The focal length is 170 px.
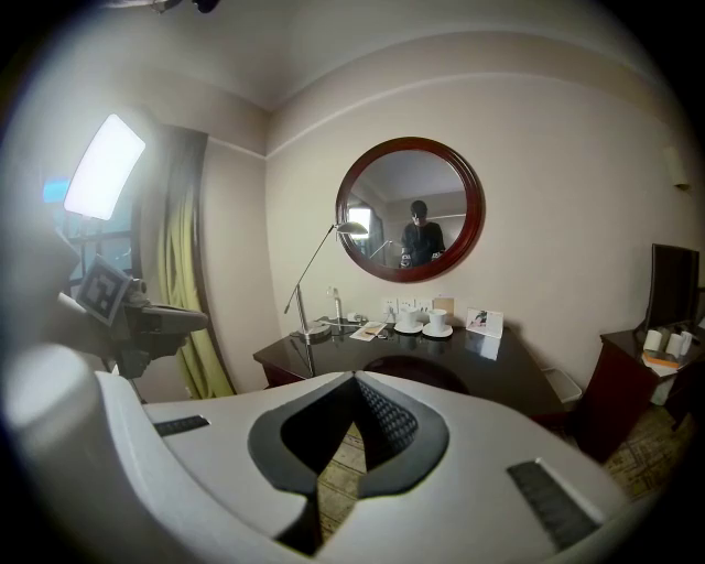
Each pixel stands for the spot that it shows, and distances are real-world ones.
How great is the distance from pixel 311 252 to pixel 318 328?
558mm

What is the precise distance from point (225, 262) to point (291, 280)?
52.4 centimetres

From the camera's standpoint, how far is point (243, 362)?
3.723 feet

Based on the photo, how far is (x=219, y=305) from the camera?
101.2 centimetres

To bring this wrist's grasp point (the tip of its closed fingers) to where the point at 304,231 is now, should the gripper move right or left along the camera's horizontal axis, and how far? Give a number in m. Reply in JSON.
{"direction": "left", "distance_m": 0.335}

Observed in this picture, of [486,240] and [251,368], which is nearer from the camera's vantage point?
[486,240]

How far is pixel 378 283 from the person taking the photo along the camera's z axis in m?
0.947

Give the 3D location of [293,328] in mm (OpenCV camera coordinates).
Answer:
(-504, 369, 1381)

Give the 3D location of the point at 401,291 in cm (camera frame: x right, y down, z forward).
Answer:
(27.1, 2.8, 88.7)

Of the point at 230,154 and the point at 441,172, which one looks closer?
the point at 441,172

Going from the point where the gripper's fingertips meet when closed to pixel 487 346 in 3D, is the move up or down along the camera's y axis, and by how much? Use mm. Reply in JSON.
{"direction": "down", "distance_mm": 185}

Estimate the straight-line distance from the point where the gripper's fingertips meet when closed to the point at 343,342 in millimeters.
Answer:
695

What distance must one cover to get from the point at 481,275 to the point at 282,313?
1.476 metres

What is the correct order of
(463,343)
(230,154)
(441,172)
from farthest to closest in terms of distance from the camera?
1. (230,154)
2. (441,172)
3. (463,343)

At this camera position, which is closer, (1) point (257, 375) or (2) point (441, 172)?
(2) point (441, 172)

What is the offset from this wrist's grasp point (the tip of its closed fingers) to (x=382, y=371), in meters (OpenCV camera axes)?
(0.111, 0.235, 0.415)

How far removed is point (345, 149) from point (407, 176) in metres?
0.474

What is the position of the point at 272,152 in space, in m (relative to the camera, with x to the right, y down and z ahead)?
(-0.734, -1.244, 1.218)

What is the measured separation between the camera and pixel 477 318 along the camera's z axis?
649 mm

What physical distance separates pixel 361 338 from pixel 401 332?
0.197 meters

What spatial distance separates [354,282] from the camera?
1021 mm

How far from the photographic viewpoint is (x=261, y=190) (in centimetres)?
128.0

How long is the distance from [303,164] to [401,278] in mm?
1103

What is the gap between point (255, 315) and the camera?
4.130 feet

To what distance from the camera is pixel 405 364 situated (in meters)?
0.545

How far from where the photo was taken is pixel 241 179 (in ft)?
3.626

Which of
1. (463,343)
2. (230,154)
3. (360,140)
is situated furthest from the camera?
(230,154)
